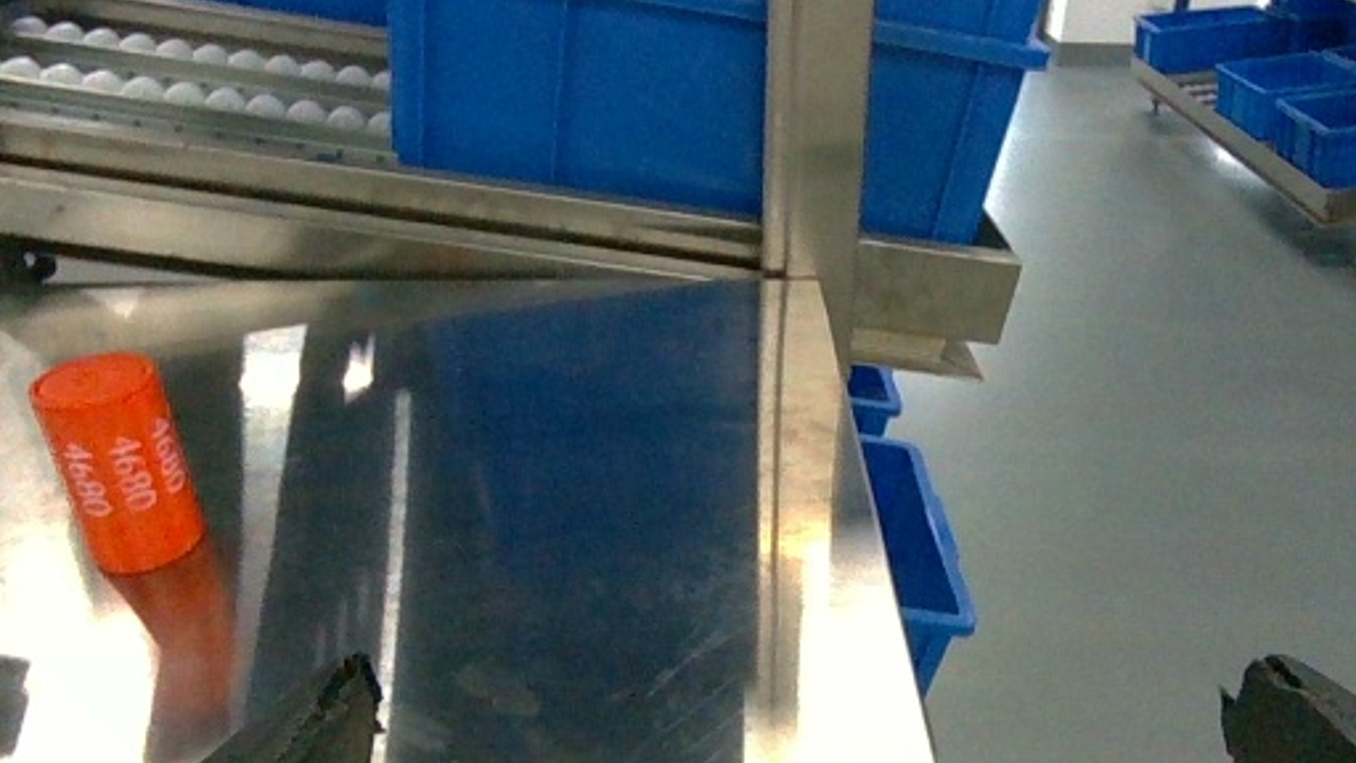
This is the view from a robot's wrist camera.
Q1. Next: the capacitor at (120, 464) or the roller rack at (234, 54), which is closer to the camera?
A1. The capacitor.

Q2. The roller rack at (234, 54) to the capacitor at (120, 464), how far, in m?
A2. 0.839m.

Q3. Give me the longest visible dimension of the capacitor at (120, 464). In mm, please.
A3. 93mm.

